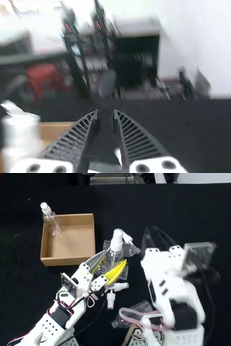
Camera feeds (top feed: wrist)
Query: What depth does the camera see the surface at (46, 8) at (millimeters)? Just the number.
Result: 1884
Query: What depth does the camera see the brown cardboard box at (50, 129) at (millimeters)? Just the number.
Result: 422
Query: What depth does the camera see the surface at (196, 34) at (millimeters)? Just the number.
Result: 1133
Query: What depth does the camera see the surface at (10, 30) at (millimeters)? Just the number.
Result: 2019
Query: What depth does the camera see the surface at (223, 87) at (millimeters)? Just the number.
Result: 843
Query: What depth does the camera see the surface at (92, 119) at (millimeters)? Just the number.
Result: 117
